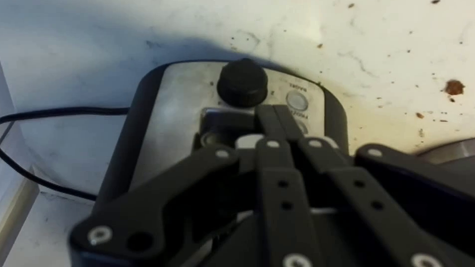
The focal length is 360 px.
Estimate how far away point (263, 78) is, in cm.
20.5
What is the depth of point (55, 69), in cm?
28.8
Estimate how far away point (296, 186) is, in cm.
9.5
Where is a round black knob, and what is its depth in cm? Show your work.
Pixel: (241, 85)
Opposite edges: (217, 82), (267, 82)
Span in the image = 267 - 217 = 50 px
True span ≈ 2.8 cm
Distance = focal length × true span / span in the image = 360 × 2.8 / 50 = 20.2 cm
